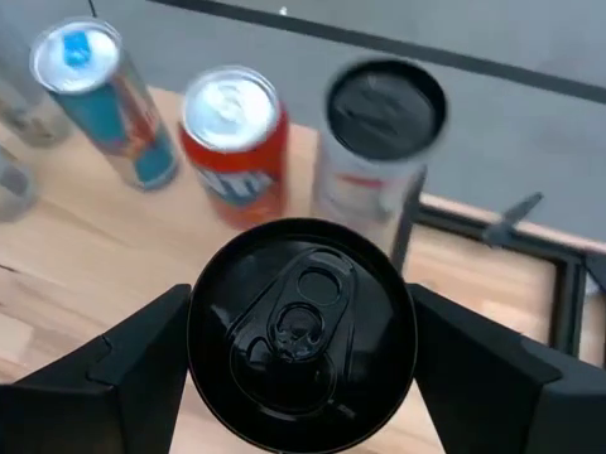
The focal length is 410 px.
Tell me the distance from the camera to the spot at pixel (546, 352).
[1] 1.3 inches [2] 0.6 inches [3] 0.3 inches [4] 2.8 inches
[4]

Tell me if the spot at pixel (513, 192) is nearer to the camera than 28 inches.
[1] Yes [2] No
[2]

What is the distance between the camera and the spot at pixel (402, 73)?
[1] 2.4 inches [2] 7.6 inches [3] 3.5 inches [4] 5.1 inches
[2]

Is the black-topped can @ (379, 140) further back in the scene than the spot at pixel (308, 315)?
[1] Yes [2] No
[1]

